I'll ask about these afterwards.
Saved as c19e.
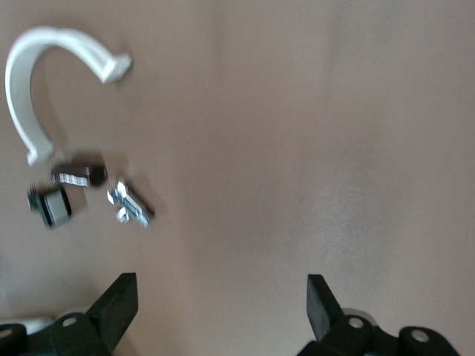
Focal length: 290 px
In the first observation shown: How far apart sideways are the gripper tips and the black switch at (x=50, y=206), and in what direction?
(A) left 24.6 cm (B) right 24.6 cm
A

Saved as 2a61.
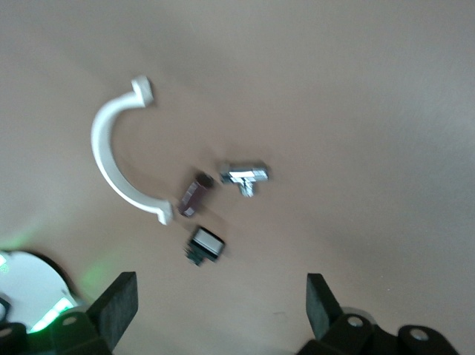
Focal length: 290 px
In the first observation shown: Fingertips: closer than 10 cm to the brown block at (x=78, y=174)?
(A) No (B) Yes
A

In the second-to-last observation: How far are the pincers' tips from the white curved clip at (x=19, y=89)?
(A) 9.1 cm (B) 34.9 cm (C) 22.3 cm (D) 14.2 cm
B

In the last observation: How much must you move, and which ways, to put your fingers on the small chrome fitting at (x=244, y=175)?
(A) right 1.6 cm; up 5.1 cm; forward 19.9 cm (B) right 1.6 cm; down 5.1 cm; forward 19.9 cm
A

